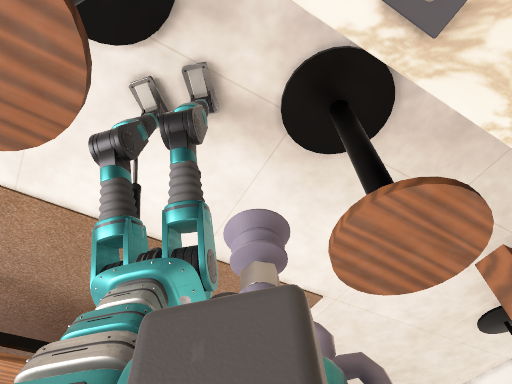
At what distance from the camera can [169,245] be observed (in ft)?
2.689

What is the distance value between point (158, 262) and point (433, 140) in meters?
1.289

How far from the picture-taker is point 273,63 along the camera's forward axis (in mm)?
1302

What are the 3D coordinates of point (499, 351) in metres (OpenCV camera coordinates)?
(1.824, 1.195, 2.710)

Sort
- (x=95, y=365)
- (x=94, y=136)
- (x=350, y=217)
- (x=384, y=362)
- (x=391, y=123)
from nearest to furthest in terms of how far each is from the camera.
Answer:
(x=95, y=365) < (x=350, y=217) < (x=94, y=136) < (x=391, y=123) < (x=384, y=362)

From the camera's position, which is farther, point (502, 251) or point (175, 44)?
point (175, 44)

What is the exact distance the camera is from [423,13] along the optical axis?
331mm

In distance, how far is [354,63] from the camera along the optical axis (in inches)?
50.90

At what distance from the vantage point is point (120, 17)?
1164 millimetres

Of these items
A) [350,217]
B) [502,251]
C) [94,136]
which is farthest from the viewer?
[94,136]

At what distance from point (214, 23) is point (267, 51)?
0.203 meters

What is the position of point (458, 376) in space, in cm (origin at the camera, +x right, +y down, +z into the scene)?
(164.6, 150.0, 294.1)

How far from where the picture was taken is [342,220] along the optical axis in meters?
0.775

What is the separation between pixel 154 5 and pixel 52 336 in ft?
6.991

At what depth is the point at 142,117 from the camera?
1.185 m

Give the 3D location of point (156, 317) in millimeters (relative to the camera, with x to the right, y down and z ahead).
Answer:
(-18, 23, 66)

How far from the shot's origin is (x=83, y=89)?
0.560 metres

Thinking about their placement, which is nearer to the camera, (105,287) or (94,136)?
(105,287)

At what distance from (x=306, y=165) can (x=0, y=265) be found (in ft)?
5.400

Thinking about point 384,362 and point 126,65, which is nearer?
point 126,65

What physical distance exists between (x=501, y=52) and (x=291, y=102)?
3.380 ft

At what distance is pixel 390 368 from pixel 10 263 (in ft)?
8.802

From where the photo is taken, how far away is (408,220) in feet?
2.513
